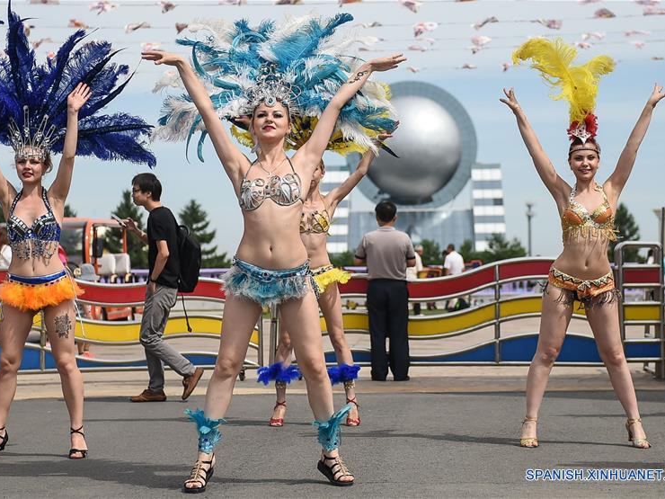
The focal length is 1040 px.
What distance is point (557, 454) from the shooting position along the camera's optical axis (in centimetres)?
684

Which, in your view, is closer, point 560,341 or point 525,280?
point 560,341

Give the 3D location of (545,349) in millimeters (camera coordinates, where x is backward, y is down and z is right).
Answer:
(-7376, 702, 1500)

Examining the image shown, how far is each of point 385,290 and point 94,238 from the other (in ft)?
67.6

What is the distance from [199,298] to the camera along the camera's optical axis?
12020 mm

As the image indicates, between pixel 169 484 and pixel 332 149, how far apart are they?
10.5ft

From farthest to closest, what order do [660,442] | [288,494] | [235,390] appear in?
[235,390]
[660,442]
[288,494]

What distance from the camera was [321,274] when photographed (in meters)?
8.17

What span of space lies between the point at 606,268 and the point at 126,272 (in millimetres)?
20688

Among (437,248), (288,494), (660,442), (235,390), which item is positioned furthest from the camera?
(437,248)

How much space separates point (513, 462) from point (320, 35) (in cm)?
299

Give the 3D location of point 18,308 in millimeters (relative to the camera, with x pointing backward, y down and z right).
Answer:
(-6821, 391, -2068)

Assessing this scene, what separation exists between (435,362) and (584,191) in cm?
513

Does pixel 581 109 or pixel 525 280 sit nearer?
pixel 581 109

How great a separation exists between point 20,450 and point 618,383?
4203 millimetres

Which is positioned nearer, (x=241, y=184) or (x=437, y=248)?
(x=241, y=184)

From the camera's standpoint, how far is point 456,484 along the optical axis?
581cm

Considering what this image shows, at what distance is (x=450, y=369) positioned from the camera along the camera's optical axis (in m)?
13.3

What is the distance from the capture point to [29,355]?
38.7 ft

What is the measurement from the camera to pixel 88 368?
11.8m

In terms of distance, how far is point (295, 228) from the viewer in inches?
236

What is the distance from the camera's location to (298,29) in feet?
22.2

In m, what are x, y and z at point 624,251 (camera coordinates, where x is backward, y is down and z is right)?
(-11.71, 0.02, 3.25)
